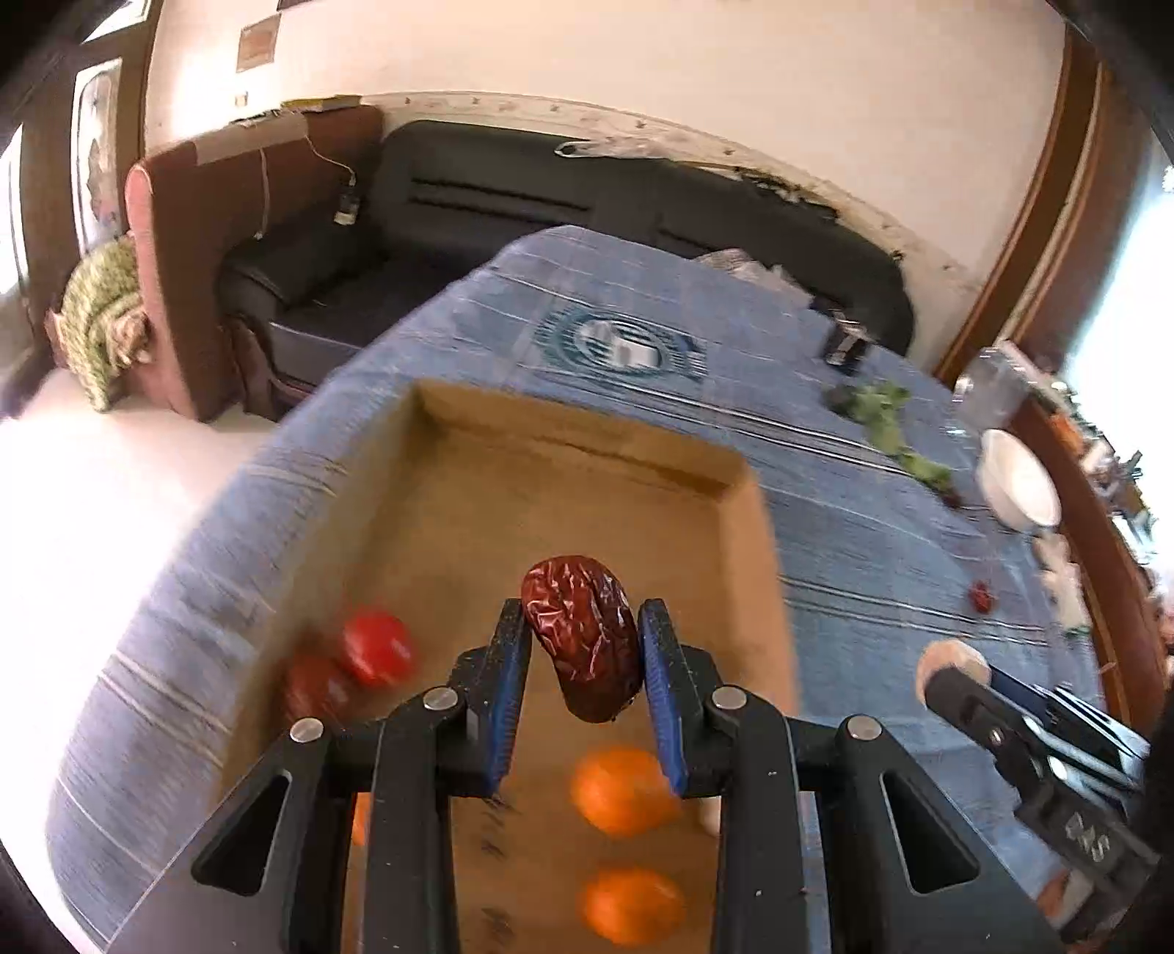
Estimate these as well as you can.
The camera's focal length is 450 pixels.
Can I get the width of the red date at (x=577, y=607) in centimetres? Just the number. 2
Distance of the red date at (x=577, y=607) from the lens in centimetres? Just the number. 11
